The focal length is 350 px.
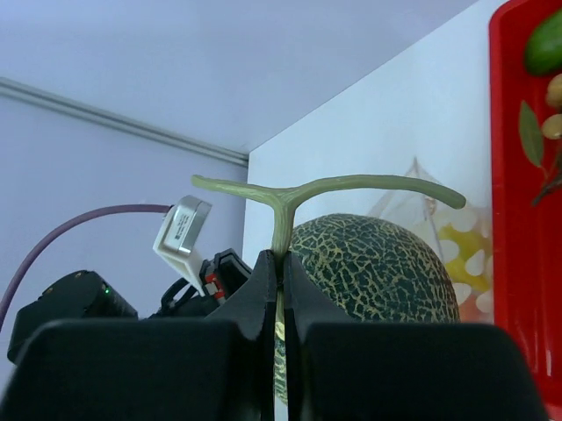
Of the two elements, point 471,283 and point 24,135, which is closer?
point 471,283

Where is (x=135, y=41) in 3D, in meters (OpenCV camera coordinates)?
(-0.267, -0.310, 0.611)

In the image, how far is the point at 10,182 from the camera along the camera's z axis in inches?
28.45

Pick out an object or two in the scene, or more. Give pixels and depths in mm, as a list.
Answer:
- green fruit (544, 39): 381 mm
- red tray (514, 219): 367 mm

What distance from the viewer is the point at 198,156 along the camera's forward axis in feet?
3.270

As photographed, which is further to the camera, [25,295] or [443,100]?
[25,295]

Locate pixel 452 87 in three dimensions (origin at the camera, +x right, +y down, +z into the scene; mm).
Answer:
(255, -193, 517)

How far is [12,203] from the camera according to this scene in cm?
71.8

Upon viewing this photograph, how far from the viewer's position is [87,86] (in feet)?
2.442

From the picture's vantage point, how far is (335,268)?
0.565 feet

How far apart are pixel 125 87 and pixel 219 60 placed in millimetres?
244

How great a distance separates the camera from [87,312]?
0.231 meters

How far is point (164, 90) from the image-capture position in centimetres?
75.0

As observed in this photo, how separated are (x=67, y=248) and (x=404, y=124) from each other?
0.748 meters

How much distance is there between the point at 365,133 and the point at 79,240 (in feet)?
2.197

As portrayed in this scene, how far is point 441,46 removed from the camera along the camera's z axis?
1.793 feet

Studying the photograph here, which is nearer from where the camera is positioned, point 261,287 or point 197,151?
point 261,287

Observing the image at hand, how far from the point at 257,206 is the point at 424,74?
1.751 ft
